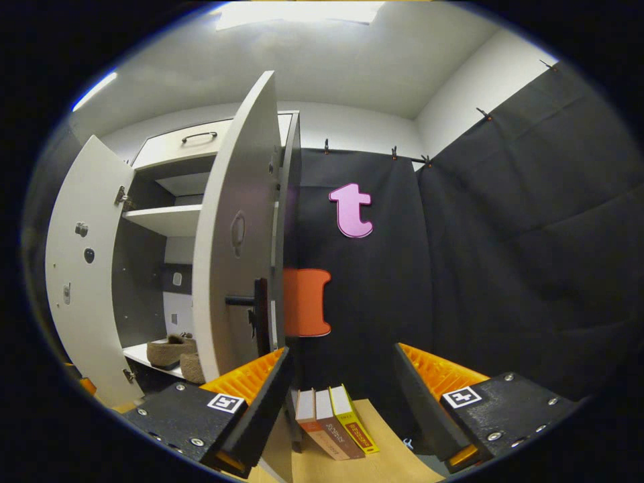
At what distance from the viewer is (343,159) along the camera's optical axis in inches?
39.74

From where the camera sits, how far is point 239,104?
1591 mm

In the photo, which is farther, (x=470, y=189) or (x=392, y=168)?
(x=392, y=168)

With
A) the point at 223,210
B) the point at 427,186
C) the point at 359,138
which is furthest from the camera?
the point at 359,138

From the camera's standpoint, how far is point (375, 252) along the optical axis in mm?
841

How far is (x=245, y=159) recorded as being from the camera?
0.213m

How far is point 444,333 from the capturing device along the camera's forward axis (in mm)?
673

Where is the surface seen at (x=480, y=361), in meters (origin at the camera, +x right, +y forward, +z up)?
(0.527, 0.465, -0.462)

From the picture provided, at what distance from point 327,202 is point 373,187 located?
0.241m

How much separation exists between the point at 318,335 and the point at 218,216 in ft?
2.392

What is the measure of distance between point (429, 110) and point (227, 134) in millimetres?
2133

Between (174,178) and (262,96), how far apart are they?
1.694 feet

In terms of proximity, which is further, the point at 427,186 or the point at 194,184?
the point at 427,186

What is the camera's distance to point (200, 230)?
14.8 centimetres

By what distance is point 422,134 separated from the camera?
5.365 feet

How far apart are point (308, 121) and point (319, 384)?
7.102ft

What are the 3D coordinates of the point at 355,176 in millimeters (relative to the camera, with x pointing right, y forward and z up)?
(154, 969, 354)

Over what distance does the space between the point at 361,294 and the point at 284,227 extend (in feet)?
1.709

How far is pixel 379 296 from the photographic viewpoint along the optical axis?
0.781 m

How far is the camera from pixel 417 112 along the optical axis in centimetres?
168.6

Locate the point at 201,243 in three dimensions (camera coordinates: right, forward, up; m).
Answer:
(-0.092, 0.145, -0.001)

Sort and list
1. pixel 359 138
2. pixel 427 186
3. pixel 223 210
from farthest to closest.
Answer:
pixel 359 138
pixel 427 186
pixel 223 210

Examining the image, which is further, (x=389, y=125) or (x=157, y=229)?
(x=389, y=125)
